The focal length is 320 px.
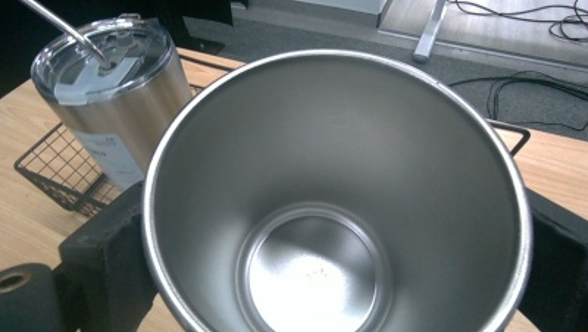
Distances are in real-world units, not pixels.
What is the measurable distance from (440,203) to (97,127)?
0.639ft

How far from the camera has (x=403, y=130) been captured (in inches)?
3.44

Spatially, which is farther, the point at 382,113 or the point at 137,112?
the point at 137,112

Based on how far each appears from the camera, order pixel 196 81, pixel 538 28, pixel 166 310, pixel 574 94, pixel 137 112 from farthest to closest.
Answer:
pixel 538 28, pixel 574 94, pixel 196 81, pixel 166 310, pixel 137 112

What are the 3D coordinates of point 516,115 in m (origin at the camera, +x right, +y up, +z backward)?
(0.911, 0.208, -1.296)

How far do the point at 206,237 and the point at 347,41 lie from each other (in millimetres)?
1678

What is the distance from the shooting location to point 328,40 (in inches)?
63.83

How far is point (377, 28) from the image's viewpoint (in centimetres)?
166.9

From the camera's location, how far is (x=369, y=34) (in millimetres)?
1641

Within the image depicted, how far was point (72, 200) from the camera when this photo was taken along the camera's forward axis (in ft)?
1.076

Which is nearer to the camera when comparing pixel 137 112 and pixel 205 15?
pixel 137 112

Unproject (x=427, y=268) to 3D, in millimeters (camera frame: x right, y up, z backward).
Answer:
(37, -28, -87)

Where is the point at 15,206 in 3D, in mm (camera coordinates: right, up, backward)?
(-294, -43, -335)

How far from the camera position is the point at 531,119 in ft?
4.203

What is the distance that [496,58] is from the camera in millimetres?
1526

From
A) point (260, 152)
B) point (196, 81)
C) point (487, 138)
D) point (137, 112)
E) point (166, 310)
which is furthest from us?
point (196, 81)

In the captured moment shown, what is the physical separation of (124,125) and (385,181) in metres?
0.169

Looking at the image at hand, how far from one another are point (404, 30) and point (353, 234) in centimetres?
179.0

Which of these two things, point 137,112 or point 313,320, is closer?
point 313,320

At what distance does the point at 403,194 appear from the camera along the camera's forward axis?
94 mm

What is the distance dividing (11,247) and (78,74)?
0.227m

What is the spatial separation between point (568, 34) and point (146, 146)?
2131 mm

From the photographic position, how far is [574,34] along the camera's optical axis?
1.600 metres
